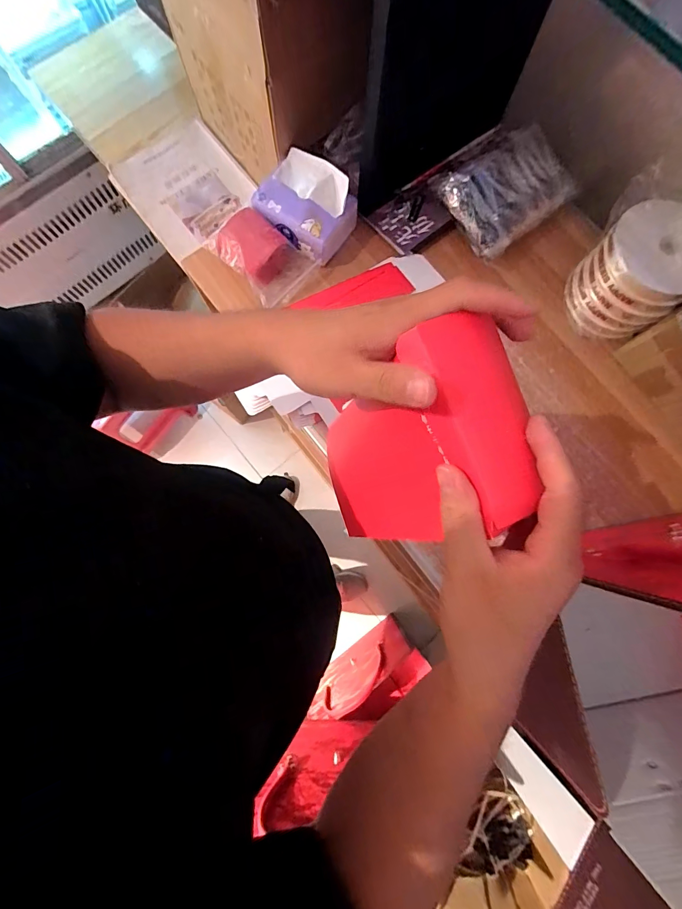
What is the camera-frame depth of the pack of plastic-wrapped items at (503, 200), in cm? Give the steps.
Edge pixels: (459, 224), (555, 153)
Actual span across the line of sight ~ 18.9 cm
Apparent span = sqrt((555 - 459)**2 + (224 - 153)**2) = 119 px
Focal length ~ 370 px
Depth = focal length * actual span / apparent span = 370 * 18.9 / 119 = 58.8 cm
